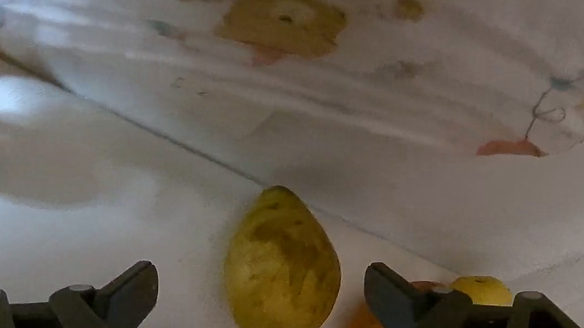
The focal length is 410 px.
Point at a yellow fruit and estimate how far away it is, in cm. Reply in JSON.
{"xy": [282, 274], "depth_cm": 15.3}
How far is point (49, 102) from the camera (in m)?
0.18
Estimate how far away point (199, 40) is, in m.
0.11
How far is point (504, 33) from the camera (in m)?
0.08
